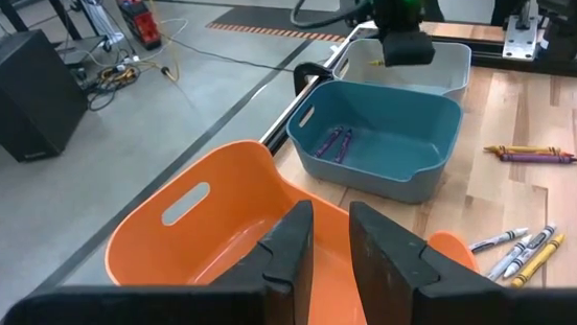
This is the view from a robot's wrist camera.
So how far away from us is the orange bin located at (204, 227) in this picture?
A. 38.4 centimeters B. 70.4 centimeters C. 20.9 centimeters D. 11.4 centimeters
A. 38.4 centimeters
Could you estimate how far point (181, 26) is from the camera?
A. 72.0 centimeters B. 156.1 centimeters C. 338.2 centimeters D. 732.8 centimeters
C. 338.2 centimeters
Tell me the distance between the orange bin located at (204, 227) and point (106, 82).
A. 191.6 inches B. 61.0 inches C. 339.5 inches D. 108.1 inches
D. 108.1 inches
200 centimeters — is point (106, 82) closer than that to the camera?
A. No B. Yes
A. No
